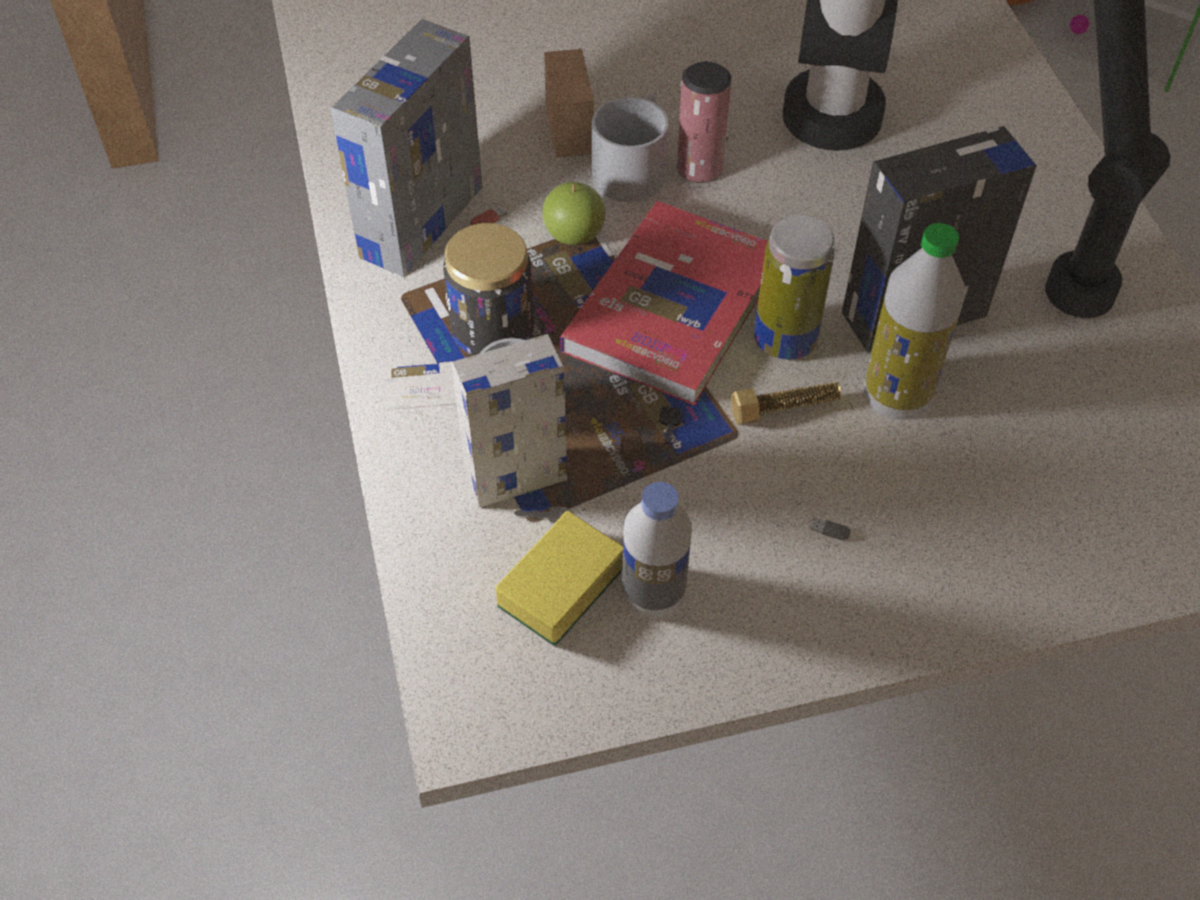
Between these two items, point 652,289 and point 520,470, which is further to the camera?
point 652,289

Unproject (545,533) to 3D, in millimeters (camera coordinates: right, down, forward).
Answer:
(-49, 76, 1287)

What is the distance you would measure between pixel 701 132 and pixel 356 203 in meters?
0.381

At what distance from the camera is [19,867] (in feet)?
6.305

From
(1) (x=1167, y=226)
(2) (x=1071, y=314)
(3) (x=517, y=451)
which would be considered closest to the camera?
(3) (x=517, y=451)

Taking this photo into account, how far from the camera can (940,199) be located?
4.276ft

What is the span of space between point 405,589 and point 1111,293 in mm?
780

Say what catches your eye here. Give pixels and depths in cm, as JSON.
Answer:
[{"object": "card", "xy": [418, 386], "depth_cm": 142.8}]

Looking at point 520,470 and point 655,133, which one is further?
point 655,133

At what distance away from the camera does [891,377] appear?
136.3 centimetres

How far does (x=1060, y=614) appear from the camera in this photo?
127.6 centimetres

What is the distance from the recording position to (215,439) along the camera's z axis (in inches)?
92.55

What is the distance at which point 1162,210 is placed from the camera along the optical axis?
8.781 ft

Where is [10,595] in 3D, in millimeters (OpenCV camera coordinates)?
(-903, 223, 2173)

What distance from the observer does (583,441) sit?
1.389m

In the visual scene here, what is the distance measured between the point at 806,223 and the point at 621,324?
0.216 meters

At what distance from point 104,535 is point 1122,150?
63.65 inches

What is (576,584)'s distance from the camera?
125.3 centimetres
